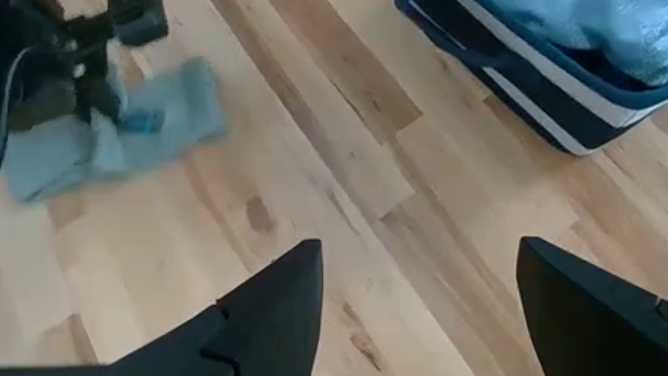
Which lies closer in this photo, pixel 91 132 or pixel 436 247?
pixel 436 247

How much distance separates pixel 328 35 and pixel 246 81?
0.083 metres

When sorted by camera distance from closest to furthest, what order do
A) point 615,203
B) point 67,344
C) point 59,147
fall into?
point 615,203
point 67,344
point 59,147

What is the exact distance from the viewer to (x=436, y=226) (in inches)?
14.32

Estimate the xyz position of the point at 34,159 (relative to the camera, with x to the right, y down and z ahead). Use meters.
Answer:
(-0.262, -0.025, 0.454)

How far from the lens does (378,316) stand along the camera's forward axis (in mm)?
352

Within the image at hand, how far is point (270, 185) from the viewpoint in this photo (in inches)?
15.84

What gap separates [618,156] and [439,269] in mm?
160

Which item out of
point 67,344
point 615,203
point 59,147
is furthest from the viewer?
point 59,147

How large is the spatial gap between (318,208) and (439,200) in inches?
3.71

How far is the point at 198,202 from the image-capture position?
0.411 metres

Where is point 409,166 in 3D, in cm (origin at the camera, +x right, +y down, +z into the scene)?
(6.0, -1.8, 38.3)

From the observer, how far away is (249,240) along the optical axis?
391 mm

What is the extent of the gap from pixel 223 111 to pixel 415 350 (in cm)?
25.3

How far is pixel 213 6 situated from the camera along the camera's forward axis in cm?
47.6

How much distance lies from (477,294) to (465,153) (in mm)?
108

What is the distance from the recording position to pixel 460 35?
34.8 centimetres

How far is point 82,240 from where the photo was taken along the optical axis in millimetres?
421

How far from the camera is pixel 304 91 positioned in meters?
0.425

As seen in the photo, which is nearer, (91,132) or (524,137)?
(524,137)

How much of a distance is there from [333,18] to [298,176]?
0.153 m

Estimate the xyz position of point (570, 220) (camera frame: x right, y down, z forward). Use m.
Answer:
(0.172, 0.024, 0.344)

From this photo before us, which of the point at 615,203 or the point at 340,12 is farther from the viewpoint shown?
the point at 340,12
